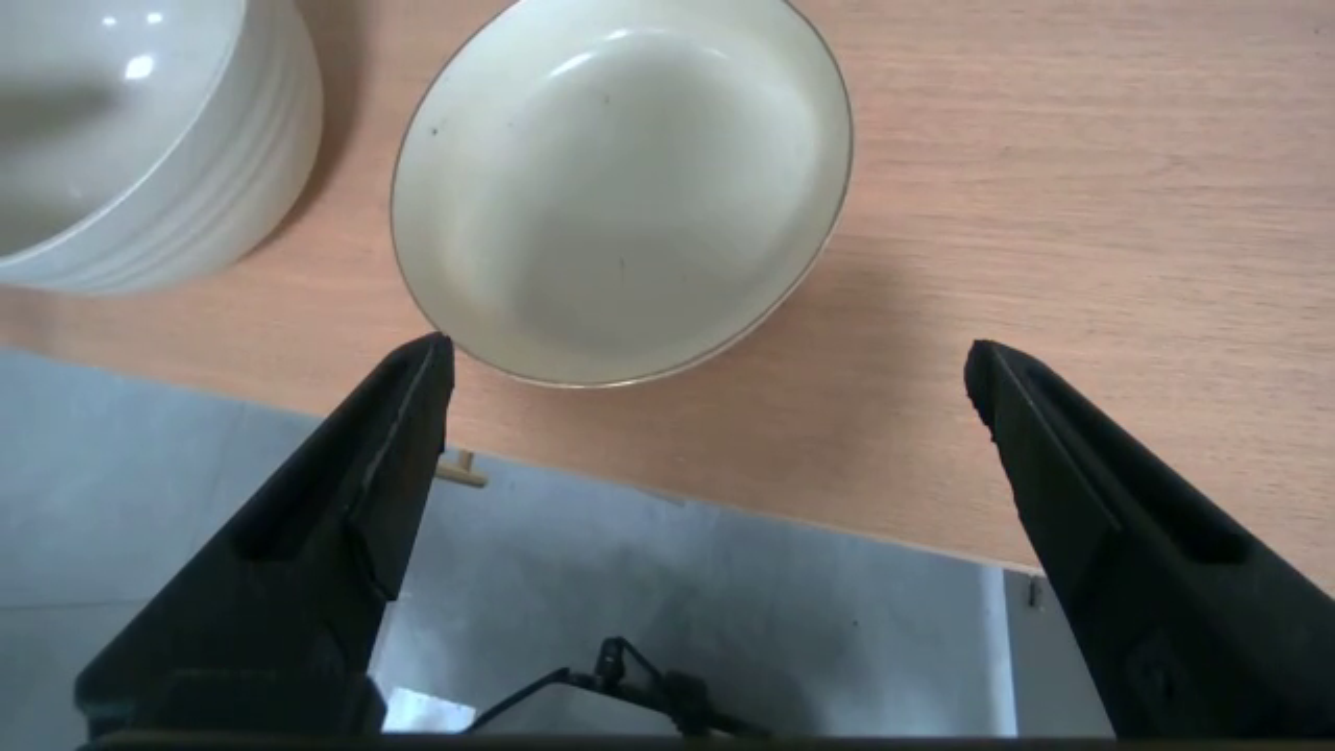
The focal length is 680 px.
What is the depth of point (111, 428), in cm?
56.8
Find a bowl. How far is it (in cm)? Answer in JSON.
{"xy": [622, 170], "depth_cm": 26.2}
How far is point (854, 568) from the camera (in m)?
0.87
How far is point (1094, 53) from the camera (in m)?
0.25
